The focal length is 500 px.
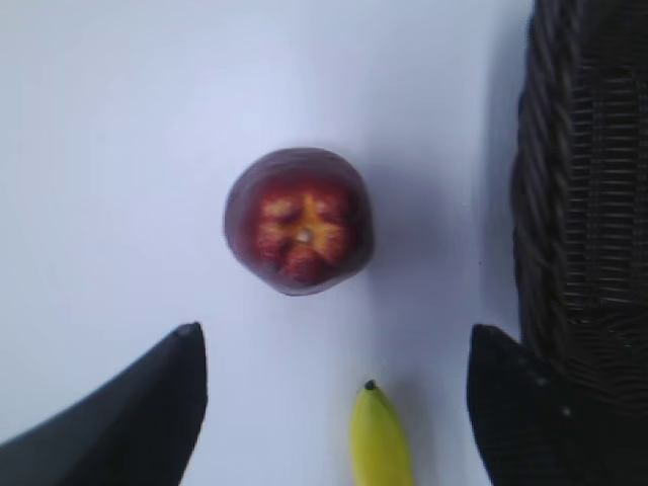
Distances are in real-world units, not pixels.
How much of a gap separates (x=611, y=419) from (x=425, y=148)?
19.1 cm

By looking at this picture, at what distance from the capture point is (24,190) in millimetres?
264

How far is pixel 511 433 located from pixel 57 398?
270 mm

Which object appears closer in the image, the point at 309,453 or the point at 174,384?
the point at 174,384

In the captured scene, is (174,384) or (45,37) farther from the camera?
(45,37)

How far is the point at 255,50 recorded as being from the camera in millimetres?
245

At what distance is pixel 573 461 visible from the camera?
2.79 inches

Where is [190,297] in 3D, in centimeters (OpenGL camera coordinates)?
(-7.5, -3.8, -27.4)

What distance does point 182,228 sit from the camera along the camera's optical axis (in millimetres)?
268

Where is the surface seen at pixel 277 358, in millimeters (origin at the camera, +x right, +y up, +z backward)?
(-28, -73, -280)

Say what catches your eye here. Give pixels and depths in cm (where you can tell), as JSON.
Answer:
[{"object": "banana", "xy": [380, 440], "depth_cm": 24.8}, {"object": "dark red apple", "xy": [299, 233]}]

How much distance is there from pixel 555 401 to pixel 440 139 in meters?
0.188

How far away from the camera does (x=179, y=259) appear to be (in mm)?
271

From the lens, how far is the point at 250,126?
0.822 ft

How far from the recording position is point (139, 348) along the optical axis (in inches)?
10.76

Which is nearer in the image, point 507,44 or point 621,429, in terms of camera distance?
point 621,429

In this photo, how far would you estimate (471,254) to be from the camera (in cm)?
26.1

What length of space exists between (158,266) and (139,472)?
7.81 inches
